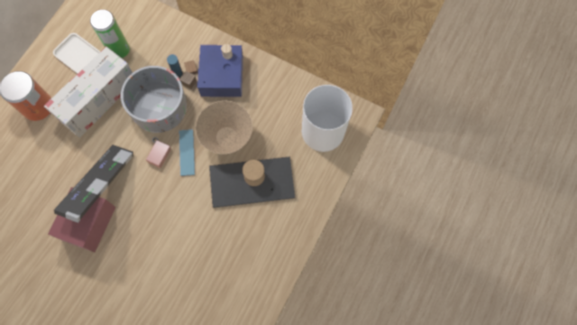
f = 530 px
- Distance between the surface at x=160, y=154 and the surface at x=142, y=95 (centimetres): 16.3
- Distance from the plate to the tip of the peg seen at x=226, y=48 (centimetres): 2.9
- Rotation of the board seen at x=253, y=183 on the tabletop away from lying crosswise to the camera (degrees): 7
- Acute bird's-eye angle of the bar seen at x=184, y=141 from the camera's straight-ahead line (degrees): 7
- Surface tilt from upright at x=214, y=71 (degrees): 90
